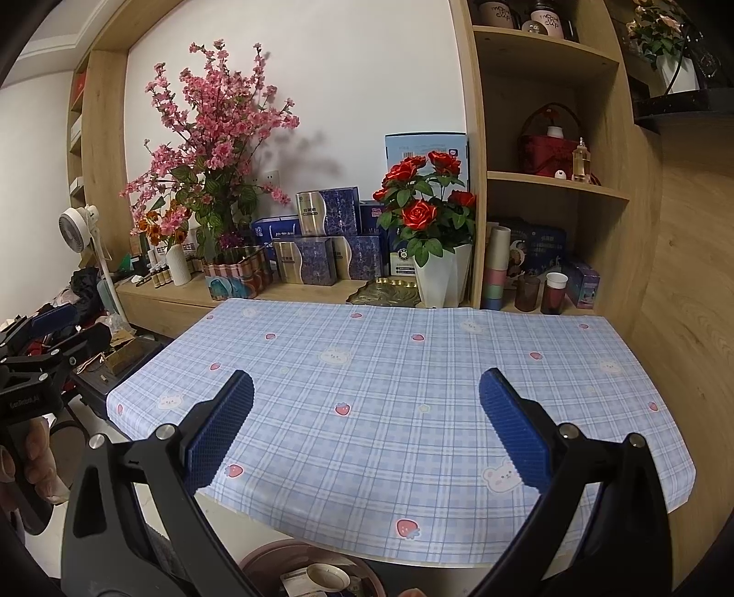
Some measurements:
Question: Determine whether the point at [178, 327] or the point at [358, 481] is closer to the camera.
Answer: point at [358, 481]

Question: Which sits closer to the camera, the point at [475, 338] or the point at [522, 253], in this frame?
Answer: point at [475, 338]

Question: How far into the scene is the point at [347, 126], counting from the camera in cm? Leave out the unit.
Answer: 93.3

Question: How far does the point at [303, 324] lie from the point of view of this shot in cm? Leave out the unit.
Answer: 70.8

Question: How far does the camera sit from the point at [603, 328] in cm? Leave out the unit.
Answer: 55.6

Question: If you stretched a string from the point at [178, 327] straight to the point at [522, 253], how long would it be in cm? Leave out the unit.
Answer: 144.8

